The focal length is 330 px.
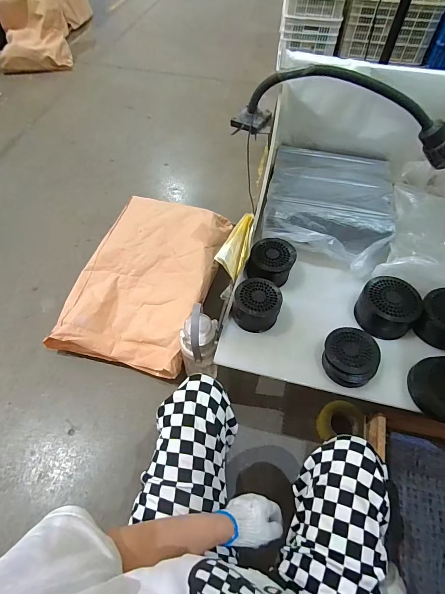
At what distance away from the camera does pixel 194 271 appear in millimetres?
1152

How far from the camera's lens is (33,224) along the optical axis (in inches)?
56.55

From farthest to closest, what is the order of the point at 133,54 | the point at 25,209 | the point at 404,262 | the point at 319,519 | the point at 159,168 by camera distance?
the point at 133,54 → the point at 159,168 → the point at 25,209 → the point at 404,262 → the point at 319,519

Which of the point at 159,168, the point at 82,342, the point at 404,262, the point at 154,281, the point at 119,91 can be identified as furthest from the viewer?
the point at 119,91

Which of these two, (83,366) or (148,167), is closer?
(83,366)

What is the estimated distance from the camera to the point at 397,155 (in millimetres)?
861

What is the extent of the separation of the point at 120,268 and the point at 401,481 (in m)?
1.08

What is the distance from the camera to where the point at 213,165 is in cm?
163.8

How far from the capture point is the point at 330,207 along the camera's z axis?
793 millimetres

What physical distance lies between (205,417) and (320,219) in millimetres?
512

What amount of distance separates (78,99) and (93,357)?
1726 millimetres

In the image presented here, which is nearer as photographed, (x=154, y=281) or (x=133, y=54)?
(x=154, y=281)

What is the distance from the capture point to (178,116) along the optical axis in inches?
72.35

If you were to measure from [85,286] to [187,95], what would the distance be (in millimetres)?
1388

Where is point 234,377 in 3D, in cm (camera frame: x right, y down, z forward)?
(3.8, 25.4, 104.8)

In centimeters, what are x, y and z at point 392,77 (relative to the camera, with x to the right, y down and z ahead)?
(40.1, -51.7, 78.9)

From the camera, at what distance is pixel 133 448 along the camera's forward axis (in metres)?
0.96

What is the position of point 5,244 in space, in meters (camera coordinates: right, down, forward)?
(-0.891, -0.217, 1.374)

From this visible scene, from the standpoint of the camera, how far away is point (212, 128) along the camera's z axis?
1747 millimetres

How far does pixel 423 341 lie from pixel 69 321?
3.193 feet

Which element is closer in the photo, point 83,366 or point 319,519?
point 319,519

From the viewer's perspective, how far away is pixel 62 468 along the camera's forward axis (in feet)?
3.02

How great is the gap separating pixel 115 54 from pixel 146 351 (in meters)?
2.28
